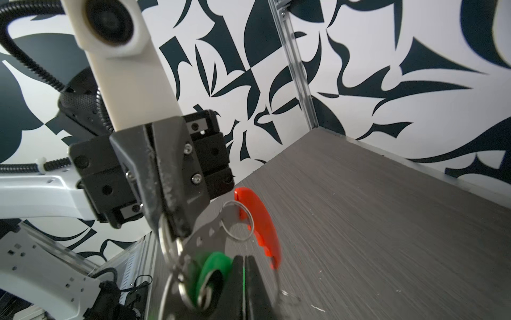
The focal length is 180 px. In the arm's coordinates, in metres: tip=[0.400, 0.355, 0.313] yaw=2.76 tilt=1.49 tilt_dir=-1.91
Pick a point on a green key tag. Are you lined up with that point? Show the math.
Green key tag: at (214, 267)
Where the gripper would land if it went straight down: (247, 263)
Offset right in the image ≈ -0.012 m
Offset up in the image ≈ -0.004 m
Image right, in the arm's axes = (cos(yaw), sin(yaw)) = (cos(2.76), sin(2.76)) = (-0.928, 0.372)
Image up, in the arm's axes = (-sin(yaw), cos(yaw)) = (-0.372, -0.928)
Move = offset right * image right + offset up * image up = -0.012 * (-0.928, 0.372) + (-0.004) * (-0.372, -0.928) = (0.013, -0.001) m
Goal = tip + move = (0.400, 0.355) + (0.013, -0.001) = (0.413, 0.354) m
Length of the move = sqrt(0.013^2 + (-0.001)^2) = 0.013 m
Lined up (within 0.02 m)? 0.013 < 0.02, so yes
